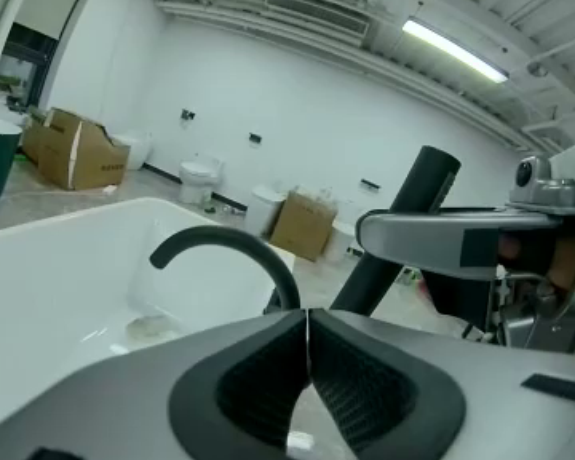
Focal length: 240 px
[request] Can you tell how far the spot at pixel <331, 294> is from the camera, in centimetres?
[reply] 213.2 centimetres
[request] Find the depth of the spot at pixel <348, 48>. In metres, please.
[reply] 2.360 metres
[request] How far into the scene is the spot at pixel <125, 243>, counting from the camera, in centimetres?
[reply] 91.2 centimetres
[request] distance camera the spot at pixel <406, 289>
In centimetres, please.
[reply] 283.0 centimetres
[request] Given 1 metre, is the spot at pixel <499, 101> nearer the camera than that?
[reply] No
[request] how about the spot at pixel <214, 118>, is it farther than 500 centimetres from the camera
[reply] No
